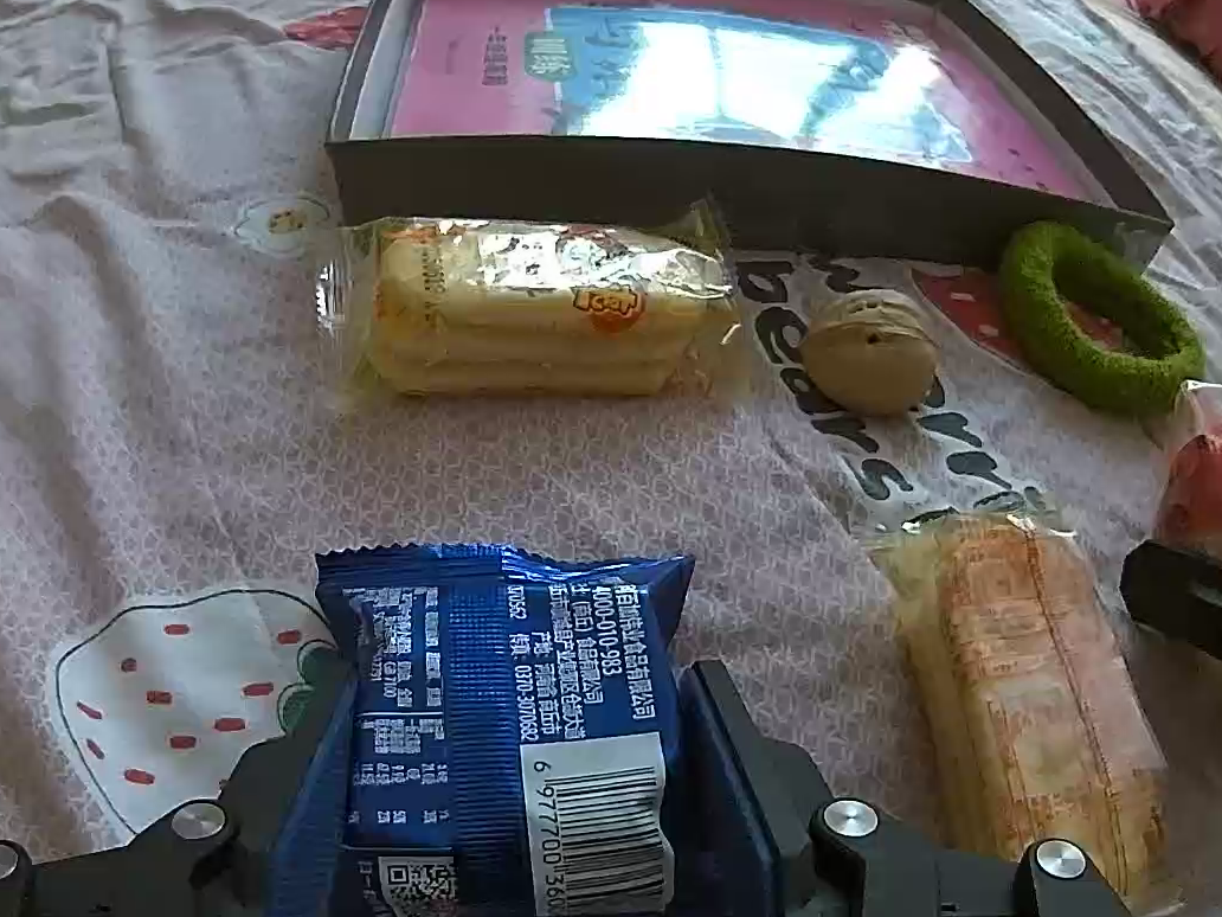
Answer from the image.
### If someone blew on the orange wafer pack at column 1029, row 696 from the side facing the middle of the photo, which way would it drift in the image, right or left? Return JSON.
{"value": "right"}

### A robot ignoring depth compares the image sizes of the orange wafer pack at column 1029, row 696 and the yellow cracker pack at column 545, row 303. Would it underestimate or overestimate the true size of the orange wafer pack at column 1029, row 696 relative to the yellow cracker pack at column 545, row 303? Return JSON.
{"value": "overestimate"}

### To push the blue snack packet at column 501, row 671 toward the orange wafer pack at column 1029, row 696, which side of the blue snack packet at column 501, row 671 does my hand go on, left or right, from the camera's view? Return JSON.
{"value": "left"}

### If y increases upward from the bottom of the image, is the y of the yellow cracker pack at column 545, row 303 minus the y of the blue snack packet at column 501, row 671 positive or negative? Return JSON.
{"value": "positive"}

